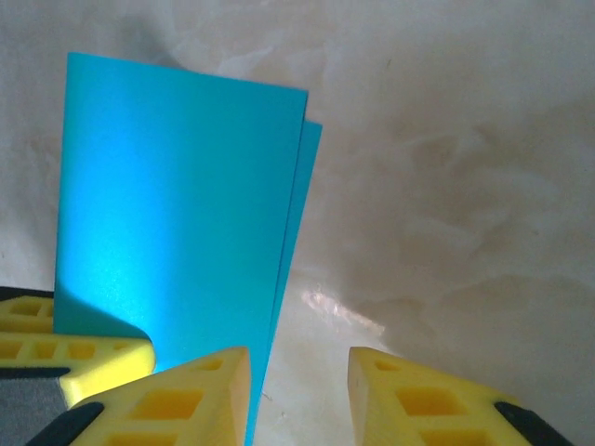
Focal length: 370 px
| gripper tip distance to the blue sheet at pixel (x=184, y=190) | 63 millimetres. |
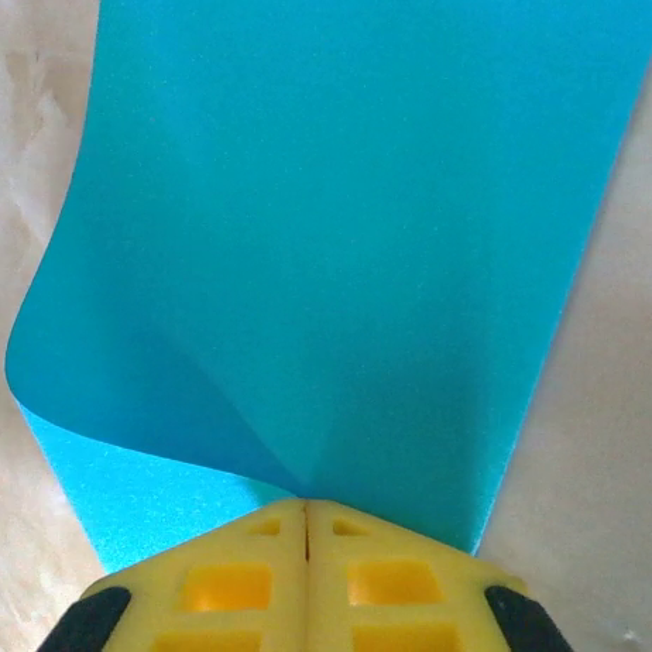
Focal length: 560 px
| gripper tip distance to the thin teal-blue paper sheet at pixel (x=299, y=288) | 41 millimetres. |
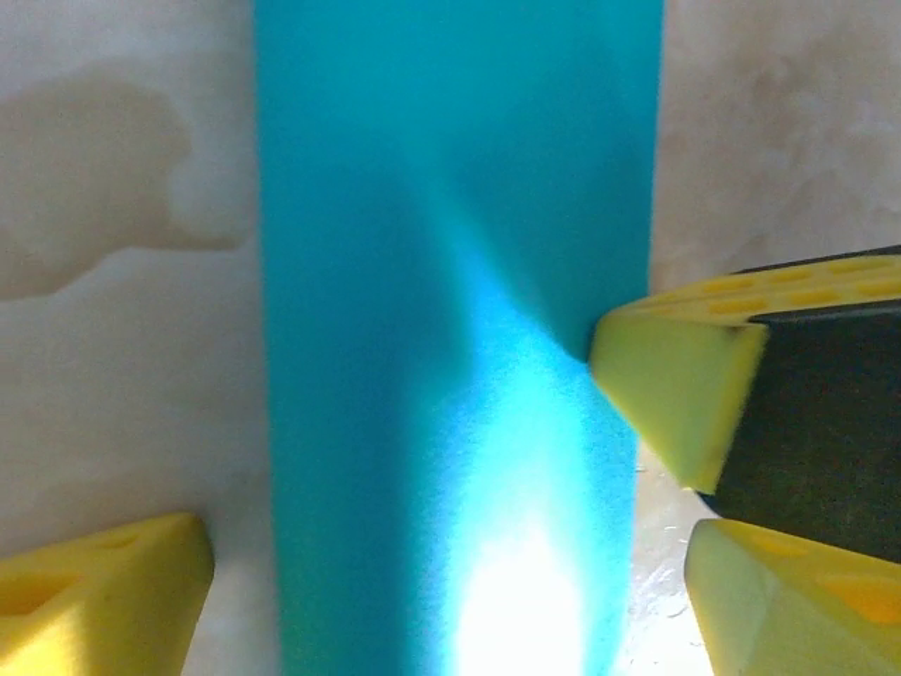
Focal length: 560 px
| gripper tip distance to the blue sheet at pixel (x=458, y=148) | 71 millimetres. |
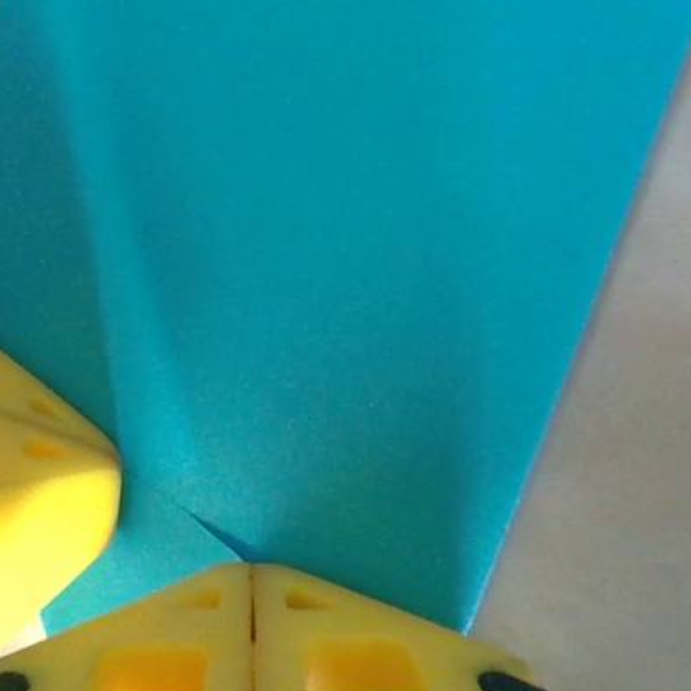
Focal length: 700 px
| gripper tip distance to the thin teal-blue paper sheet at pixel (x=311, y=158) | 58 millimetres. |
